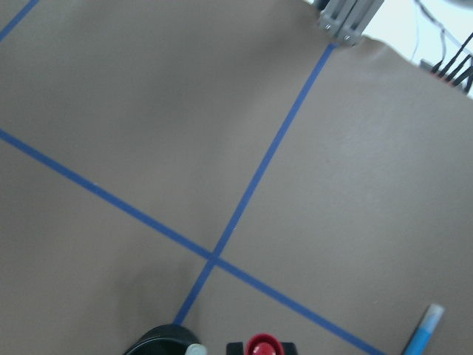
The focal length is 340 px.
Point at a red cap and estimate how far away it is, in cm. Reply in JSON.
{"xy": [263, 344], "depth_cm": 16.5}
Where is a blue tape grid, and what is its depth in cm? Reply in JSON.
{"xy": [214, 260], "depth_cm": 41.6}
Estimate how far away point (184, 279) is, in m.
0.406
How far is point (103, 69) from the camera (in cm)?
46.7
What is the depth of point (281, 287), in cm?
41.8
